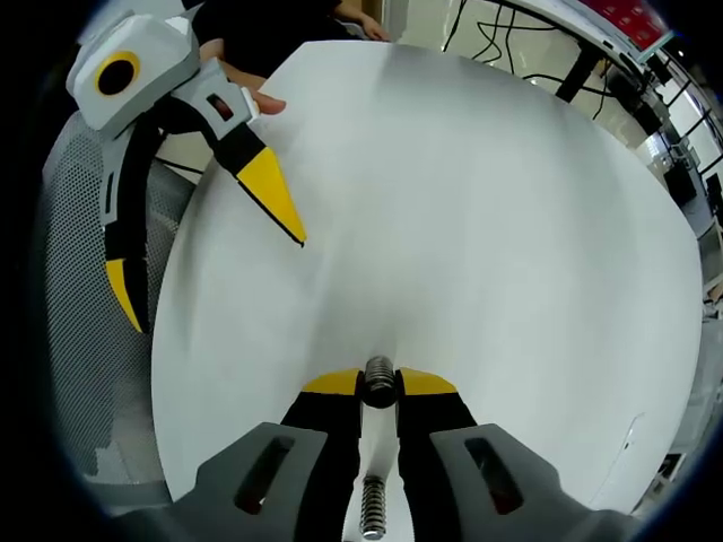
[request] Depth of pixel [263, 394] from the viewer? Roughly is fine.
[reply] About 0.14 m.
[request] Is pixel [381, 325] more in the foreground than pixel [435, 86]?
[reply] Yes
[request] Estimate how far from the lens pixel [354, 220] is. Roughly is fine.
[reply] 0.16 m, roughly.
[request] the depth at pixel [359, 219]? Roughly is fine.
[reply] It's 0.16 m away.
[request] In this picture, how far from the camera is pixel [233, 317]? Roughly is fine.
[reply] Estimated at 0.15 m.
